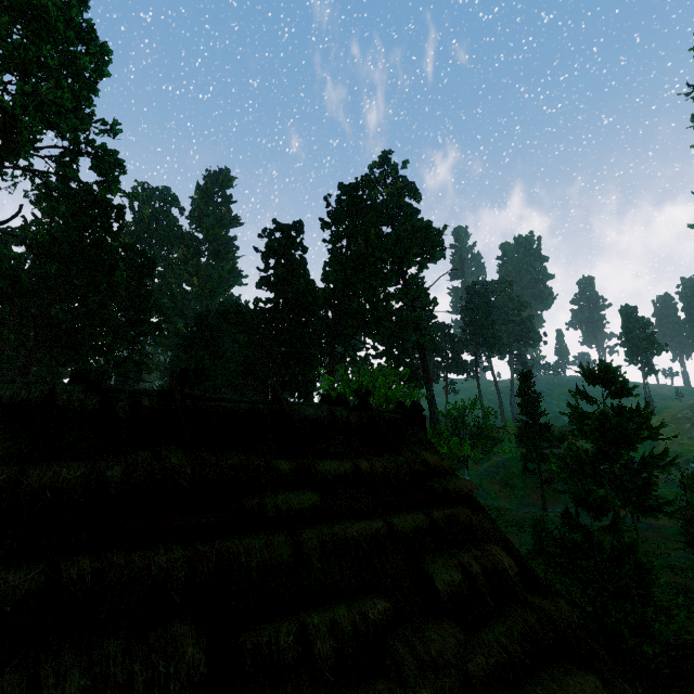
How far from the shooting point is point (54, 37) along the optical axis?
31.1 m

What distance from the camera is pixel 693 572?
23938mm

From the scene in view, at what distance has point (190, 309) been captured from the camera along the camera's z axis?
7050 cm

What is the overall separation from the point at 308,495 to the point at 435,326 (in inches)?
2805

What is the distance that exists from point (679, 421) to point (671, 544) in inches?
2167

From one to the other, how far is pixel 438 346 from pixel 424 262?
22024 millimetres

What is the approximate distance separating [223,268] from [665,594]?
2999 inches

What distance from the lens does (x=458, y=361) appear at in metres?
73.0

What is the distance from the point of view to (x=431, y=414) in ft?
160

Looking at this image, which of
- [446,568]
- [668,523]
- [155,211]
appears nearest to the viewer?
[446,568]

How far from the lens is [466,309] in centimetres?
7500

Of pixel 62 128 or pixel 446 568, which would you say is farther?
pixel 62 128

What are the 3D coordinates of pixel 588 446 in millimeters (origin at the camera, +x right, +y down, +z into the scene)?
(45717, 18800, 65750)

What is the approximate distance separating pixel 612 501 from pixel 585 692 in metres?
7.54

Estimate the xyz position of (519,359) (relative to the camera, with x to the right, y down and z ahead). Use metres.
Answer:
(39.63, 2.86, 79.50)

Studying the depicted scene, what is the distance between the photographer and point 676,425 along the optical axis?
6625 centimetres

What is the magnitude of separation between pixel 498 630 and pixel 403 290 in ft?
153

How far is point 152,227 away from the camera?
6994 centimetres

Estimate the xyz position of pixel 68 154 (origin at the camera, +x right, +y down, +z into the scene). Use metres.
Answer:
(-23.93, -16.56, 29.86)

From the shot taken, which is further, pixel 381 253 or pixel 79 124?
pixel 381 253

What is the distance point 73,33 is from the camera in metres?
31.5

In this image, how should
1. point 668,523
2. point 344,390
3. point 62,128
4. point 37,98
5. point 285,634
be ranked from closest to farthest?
point 285,634 < point 344,390 < point 37,98 < point 62,128 < point 668,523
